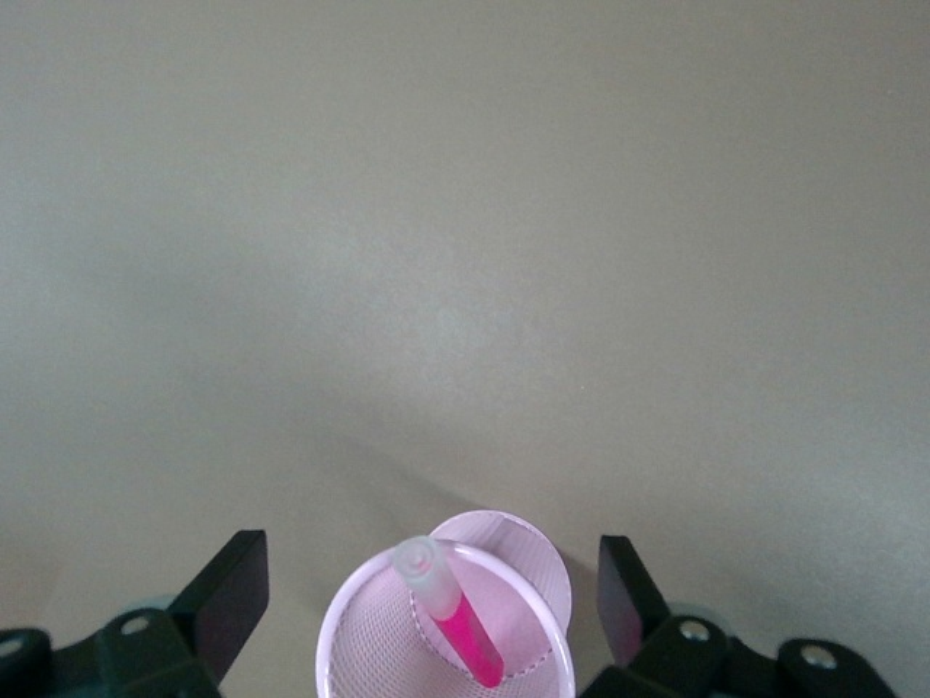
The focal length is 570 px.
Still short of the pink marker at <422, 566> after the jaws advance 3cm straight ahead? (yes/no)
No

